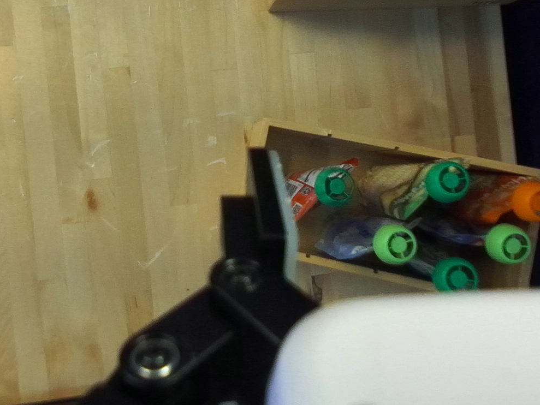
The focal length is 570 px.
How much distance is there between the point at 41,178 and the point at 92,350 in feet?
0.603

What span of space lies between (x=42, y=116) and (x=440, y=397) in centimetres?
55.5

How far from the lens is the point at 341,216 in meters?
0.621

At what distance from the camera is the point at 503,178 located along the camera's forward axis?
0.539 metres

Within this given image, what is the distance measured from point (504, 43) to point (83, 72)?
0.463 meters

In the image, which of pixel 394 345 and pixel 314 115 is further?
pixel 314 115

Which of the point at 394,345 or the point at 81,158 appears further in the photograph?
the point at 81,158

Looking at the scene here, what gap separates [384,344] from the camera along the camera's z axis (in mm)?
87

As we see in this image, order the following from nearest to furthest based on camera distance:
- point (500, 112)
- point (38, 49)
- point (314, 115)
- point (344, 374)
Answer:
point (344, 374)
point (38, 49)
point (314, 115)
point (500, 112)

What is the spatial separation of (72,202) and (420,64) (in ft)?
1.309

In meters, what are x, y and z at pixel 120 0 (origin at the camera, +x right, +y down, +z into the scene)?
(-0.154, -0.210, 0.568)

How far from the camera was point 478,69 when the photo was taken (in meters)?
0.648

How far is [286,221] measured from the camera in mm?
130

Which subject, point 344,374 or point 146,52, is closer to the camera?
point 344,374

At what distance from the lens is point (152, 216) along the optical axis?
1.926 feet

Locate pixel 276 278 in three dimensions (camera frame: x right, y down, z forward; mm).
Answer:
(1, 15, 115)

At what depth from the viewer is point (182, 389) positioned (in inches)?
4.09

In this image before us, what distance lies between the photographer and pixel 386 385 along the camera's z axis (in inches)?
3.19

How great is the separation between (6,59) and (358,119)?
14.69 inches

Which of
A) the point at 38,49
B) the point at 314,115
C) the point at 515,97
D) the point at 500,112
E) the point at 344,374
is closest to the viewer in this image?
the point at 344,374

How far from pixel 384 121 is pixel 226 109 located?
17.2cm

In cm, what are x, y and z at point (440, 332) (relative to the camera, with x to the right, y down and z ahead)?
(2.5, 1.9, 9.0)

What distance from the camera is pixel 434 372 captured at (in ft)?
0.271
